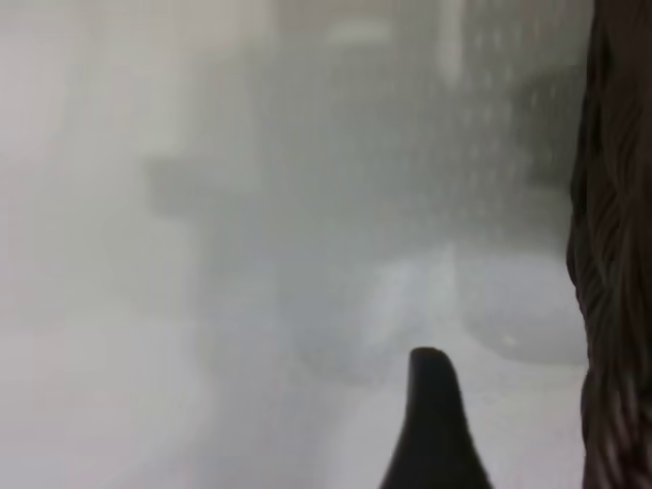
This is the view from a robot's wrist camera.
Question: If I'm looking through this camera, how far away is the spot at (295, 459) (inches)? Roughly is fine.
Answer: 10 inches

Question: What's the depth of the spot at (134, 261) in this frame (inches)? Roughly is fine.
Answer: 9 inches

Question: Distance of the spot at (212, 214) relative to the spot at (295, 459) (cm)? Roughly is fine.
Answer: 11 centimetres

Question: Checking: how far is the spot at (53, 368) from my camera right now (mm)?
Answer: 241 millimetres

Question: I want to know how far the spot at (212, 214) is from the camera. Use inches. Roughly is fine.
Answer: 9 inches

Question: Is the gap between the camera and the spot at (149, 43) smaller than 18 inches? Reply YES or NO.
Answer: YES

